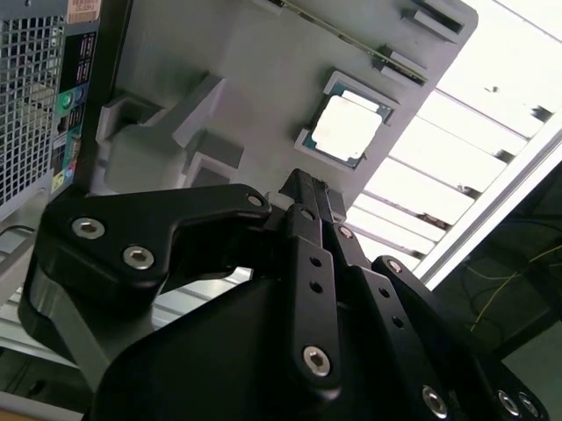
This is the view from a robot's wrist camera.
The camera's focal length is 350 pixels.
Prompt: checking depth order, the grey fixture tray at [246, 71] or the spot at pixel [43, 87] nearer the camera?
Response: The spot at pixel [43, 87]

Prompt: Between the cpu at [348, 126] and the grey fixture tray at [246, 71], how far is it?
Response: 86 millimetres

Prompt: How far are the spot at pixel [22, 358] and the spot at pixel [162, 67] from each other?
Response: 2301 millimetres

